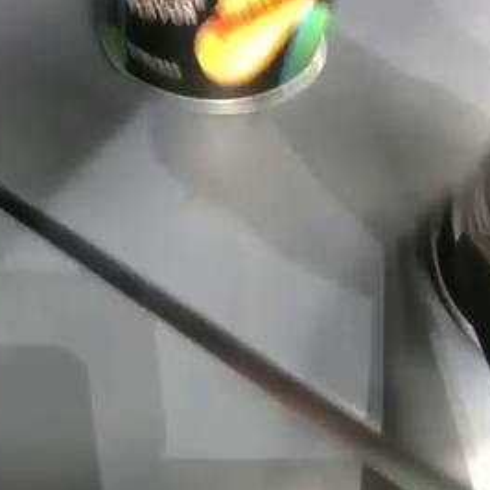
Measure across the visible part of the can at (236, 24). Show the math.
True size ≈ 6.4 cm
Edge pixels: (104, 24), (328, 24)
Apparent size = 328 − 104 = 224 px
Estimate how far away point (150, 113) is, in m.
0.172
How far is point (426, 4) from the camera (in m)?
0.198
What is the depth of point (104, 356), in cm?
13.7
